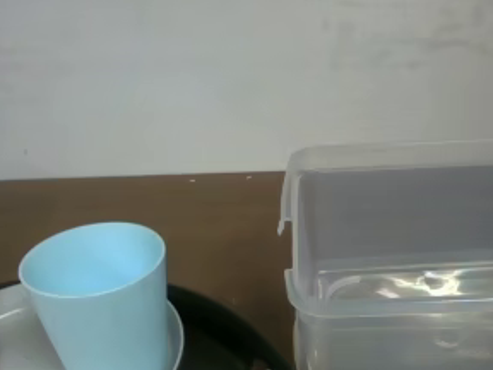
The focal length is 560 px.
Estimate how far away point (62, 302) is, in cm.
27.7
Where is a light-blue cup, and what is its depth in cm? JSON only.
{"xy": [83, 271], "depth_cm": 33.0}
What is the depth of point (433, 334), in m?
0.251
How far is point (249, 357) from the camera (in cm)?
35.1
